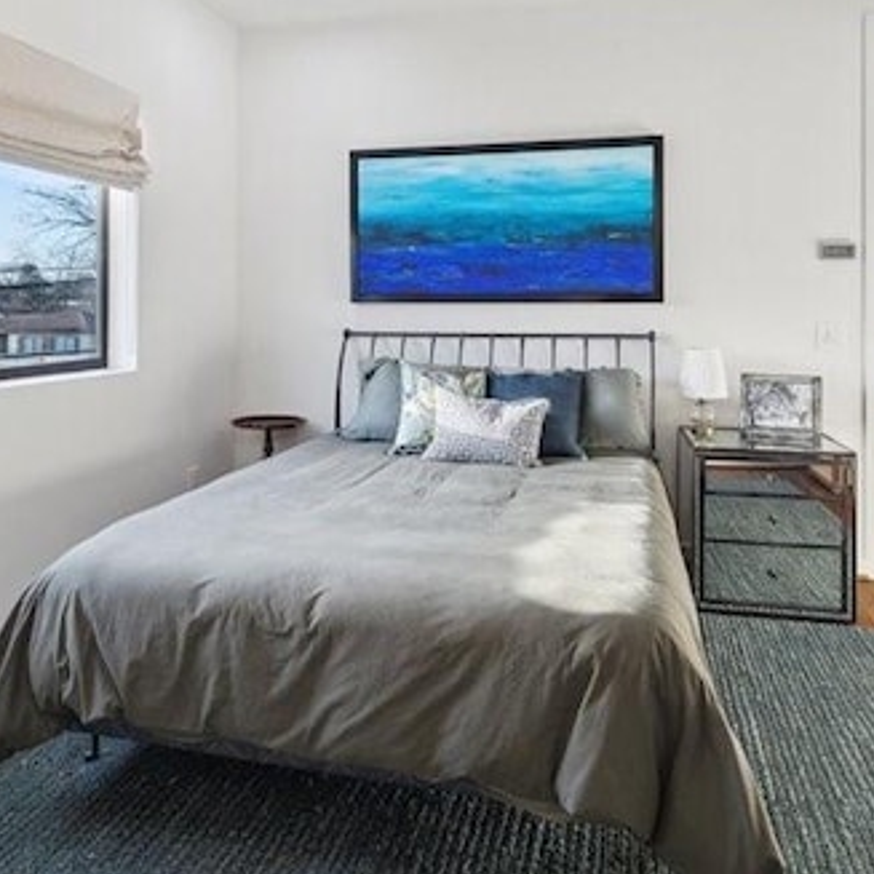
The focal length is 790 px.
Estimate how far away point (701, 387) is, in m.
3.508
